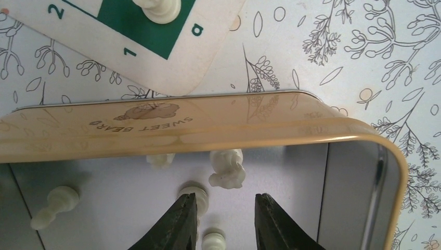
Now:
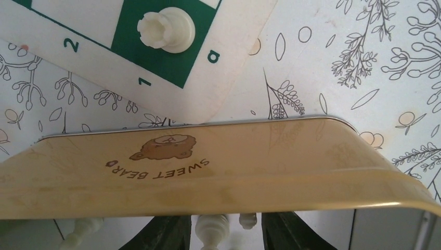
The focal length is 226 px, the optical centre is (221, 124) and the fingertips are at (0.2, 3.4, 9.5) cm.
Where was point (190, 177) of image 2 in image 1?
[175, 128]
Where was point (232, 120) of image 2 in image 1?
[213, 93]
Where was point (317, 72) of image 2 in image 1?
[290, 49]
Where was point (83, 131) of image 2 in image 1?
[63, 102]
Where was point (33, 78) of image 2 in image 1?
[11, 45]
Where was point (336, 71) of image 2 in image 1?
[307, 48]
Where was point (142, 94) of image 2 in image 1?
[126, 64]
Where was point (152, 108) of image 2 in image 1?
[136, 78]
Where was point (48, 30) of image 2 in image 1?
out of view
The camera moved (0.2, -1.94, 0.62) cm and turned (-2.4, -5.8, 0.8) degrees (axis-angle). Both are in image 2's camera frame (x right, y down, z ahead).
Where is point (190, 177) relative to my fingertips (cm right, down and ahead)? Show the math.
Same point in image 1: (175, 128)
Lens distortion: small
Without the rotation = (175, 128) rotated by (2.4, 5.8, -0.8) degrees = (198, 119)
Parallax in y = 119 - 177 = -58 px
Pixels from centre = 119 - 124 = -5 px
Depth = (focal length * move down - pixels from centre * move ahead) / parallax = (226 * (-1.94) - (-5) * 0.62) / (-58) = (-438.44 - (-3.1)) / (-58) = -435.34 / (-58) = 7.5 cm
Right of the camera = (x - centre x) * depth / focal length = (190 - 221) * 7.5 / 226 = -1.0 cm
Down from the camera = (y - centre y) * depth / focal length = (177 - 124) * 7.5 / 226 = 1.8 cm
From the fingertips = (right, down, depth) - fingertips = (-1.0, 1.8, 7.5) - (0.2, 3.4, 9.5) = (-1.2, -1.6, -2.0) cm
Between the fingers? no
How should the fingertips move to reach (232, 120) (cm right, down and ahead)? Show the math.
Same point in image 1: (213, 93)
Lens distortion: small
Without the rotation = (213, 93) rotated by (2.4, 5.8, -0.8) degrees = (235, 83)
Parallax in y = 83 - 120 = -37 px
Pixels from centre = 83 - 124 = -41 px
Depth = (focal length * move down - pixels from centre * move ahead) / parallax = (226 * (-1.94) - (-41) * 0.62) / (-37) = (-438.44 - (-25.42)) / (-37) = -413.02 / (-37) = 11.2 cm
Right of the camera = (x - centre x) * depth / focal length = (232 - 221) * 11.2 / 226 = 0.5 cm
Down from the camera = (y - centre y) * depth / focal length = (120 - 124) * 11.2 / 226 = -0.2 cm
From the fingertips = (right, down, depth) - fingertips = (0.5, -0.2, 11.2) - (0.2, 3.4, 9.5) = (0.3, -3.6, 1.7) cm
Between the fingers? no
